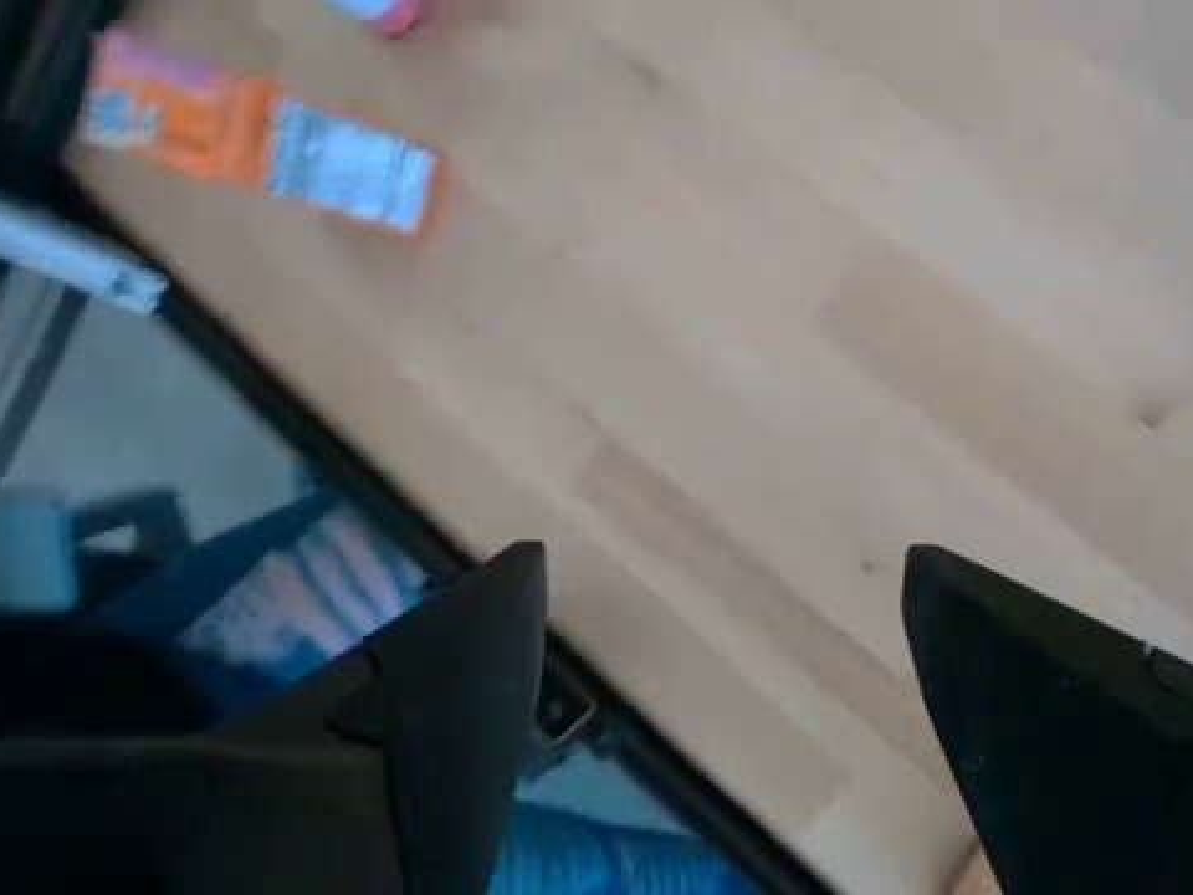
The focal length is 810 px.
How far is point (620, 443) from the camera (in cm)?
37.4
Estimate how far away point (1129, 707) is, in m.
0.064
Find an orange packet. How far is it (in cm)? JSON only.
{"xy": [210, 123], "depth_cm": 28.0}
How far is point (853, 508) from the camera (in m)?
0.342
